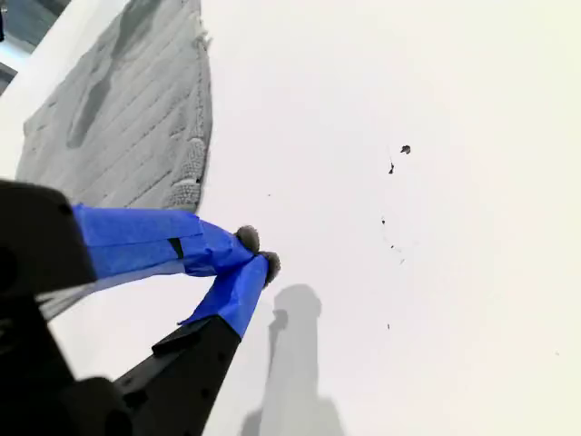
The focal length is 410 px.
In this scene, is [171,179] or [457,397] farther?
[171,179]

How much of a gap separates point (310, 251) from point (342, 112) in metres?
0.064

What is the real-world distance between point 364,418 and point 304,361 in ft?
0.096

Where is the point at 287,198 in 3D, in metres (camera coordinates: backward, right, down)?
(-0.183, -0.003, -0.009)

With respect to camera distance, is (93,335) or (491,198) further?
(93,335)

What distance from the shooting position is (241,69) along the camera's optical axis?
0.818ft

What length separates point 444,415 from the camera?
113mm

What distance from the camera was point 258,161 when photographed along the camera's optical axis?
206 mm

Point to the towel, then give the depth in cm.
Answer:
(128, 118), 33.3 cm

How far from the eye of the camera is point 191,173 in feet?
0.782

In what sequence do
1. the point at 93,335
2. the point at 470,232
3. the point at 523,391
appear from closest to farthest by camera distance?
1. the point at 523,391
2. the point at 470,232
3. the point at 93,335

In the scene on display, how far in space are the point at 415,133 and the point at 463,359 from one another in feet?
0.261

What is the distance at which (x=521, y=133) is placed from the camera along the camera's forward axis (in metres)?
0.127

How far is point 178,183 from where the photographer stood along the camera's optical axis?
0.798 ft

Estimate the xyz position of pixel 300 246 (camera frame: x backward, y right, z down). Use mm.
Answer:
(-168, 3, 12)

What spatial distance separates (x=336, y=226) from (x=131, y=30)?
0.355 m

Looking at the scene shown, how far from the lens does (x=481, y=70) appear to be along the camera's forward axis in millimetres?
143

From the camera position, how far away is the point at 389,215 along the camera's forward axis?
0.479 feet
